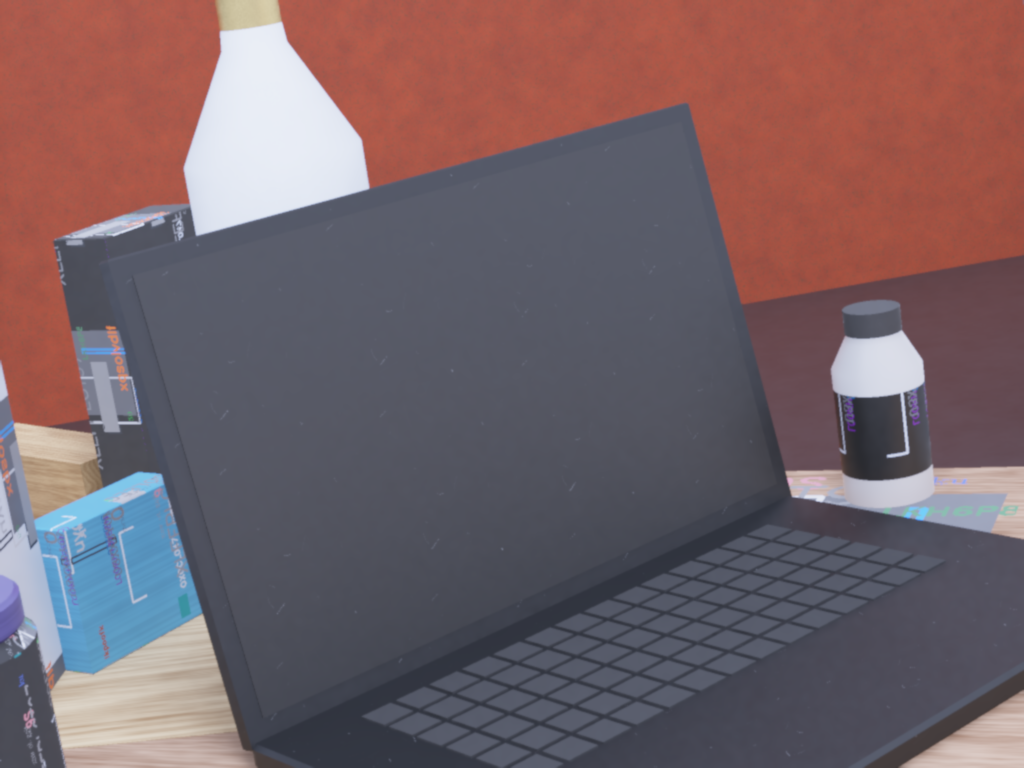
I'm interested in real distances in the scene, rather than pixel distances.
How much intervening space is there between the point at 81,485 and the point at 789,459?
2.443 metres

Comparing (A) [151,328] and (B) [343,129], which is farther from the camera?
(B) [343,129]

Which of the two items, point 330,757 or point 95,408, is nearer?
point 330,757

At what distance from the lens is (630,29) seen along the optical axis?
14.885ft

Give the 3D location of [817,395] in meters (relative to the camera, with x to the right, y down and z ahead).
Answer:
(0.581, 0.022, 3.915)

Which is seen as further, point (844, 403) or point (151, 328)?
point (844, 403)

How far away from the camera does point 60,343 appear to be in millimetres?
4508

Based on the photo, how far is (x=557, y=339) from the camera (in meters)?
0.997

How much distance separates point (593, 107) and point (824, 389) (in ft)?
3.189

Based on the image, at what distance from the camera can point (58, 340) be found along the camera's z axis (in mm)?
4506

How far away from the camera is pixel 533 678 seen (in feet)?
2.950

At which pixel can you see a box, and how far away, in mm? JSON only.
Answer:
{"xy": [115, 572], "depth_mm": 1021}

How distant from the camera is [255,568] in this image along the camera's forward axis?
88.1 cm

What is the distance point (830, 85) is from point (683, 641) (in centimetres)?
385.7

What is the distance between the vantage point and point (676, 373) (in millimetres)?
1044

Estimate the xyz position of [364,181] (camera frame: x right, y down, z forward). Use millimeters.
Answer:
(-72, -99, 1010)

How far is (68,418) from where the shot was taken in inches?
179.09

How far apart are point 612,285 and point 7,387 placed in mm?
3677
